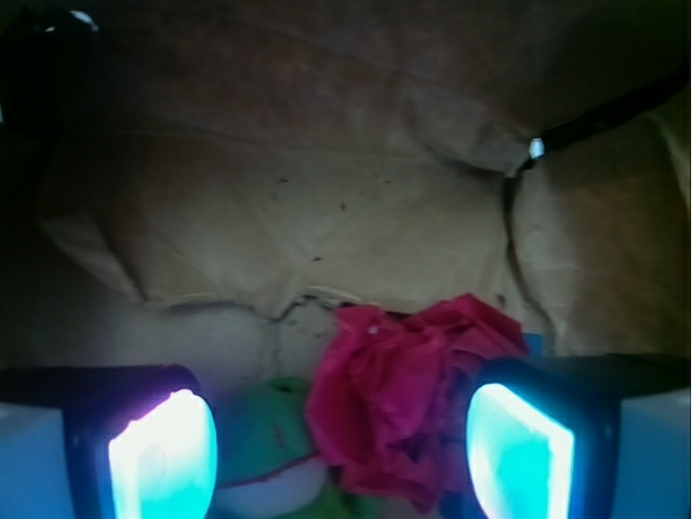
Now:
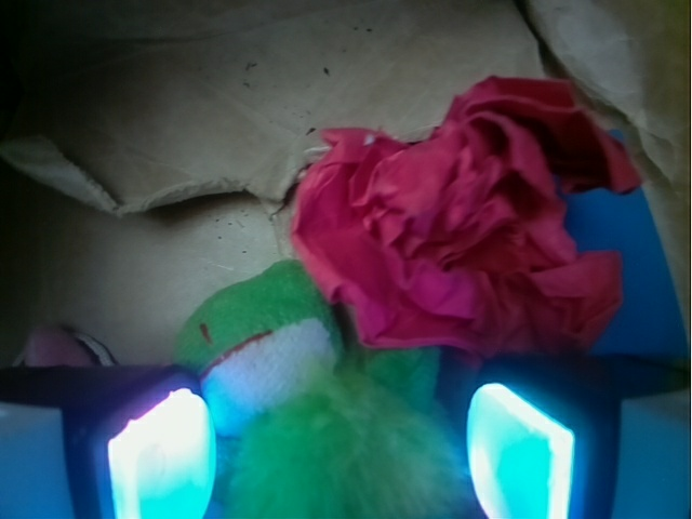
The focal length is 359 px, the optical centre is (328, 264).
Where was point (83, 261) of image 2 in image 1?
[80, 314]
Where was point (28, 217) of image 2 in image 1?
[33, 255]
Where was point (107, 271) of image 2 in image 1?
[101, 331]
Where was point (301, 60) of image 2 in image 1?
[325, 192]
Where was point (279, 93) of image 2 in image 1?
[300, 216]
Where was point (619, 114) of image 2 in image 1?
[546, 316]
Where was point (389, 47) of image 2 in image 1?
[398, 207]
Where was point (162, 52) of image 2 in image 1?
[208, 142]
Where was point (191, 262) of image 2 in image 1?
[184, 344]
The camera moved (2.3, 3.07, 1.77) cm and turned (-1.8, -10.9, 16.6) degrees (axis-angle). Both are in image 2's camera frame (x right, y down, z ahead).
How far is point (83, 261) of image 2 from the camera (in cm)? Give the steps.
In image 1: (80, 314)
Lens distortion: too large to triangulate
Depth ≈ 9.9 cm
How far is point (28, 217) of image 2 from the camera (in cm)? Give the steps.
In image 1: (33, 255)
Lens distortion: too large to triangulate
Depth ≈ 10.0 cm
